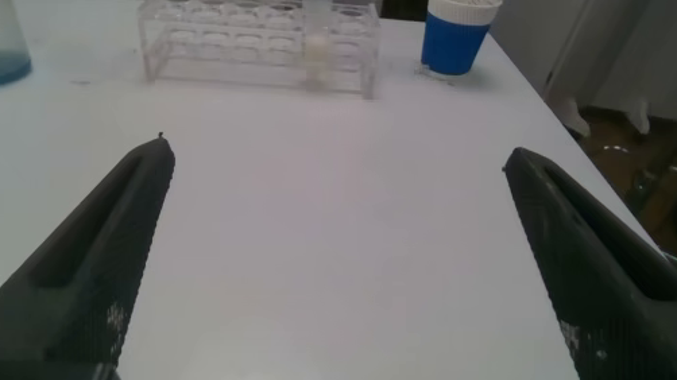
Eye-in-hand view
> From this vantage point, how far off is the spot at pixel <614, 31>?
164.8 centimetres
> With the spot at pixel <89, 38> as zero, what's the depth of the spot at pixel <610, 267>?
-41.7 centimetres
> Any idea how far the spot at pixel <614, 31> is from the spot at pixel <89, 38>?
177.9 centimetres
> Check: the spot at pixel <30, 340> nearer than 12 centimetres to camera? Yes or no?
yes
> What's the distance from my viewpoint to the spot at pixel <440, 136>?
42.0 centimetres
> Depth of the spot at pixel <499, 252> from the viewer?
31.6 centimetres
